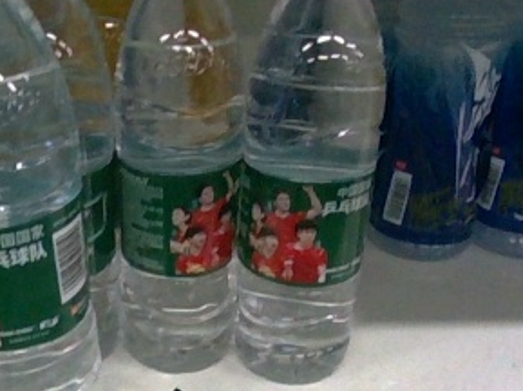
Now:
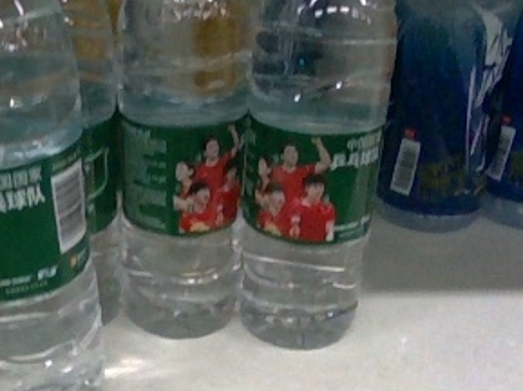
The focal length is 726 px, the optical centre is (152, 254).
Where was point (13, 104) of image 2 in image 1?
[16, 166]
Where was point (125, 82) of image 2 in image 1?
[123, 129]
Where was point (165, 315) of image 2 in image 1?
[162, 351]
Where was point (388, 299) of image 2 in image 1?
[379, 331]
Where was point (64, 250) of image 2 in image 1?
[65, 301]
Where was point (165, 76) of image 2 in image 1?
[162, 125]
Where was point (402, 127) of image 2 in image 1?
[394, 159]
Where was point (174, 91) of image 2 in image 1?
[171, 139]
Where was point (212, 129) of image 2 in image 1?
[207, 176]
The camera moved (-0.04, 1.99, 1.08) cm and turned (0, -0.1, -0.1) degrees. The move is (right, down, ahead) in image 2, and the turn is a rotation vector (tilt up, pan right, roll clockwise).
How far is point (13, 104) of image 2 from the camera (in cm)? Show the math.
Same point in image 1: (16, 166)
Lens distortion: small
Corrected for the turn = (16, 166) rotated by (0, 0.1, 0.1) degrees = (17, 166)
Parallax in y = 166 - 104 = 62 px
Pixels from centre = 166 - 254 = -88 px
Depth = (focal length × move down - pixels from centre × move ahead) / parallax = (726 × 1.99 - (-88) × 1.08) / 62 = (1444.74 - (-95.04)) / 62 = 1539.78 / 62 = 24.8 cm
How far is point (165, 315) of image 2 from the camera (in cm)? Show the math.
Same point in image 1: (162, 351)
Lens distortion: small
Corrected for the turn = (162, 351) rotated by (0, 0.1, 0.1) degrees = (163, 351)
Parallax in y = 351 - 315 = 36 px
Pixels from centre = 351 - 254 = 97 px
Depth = (focal length × move down - pixels from centre × move ahead) / parallax = (726 × 1.99 - 97 × 1.08) / 36 = (1444.74 - 104.76) / 36 = 1339.98 / 36 = 37.2 cm
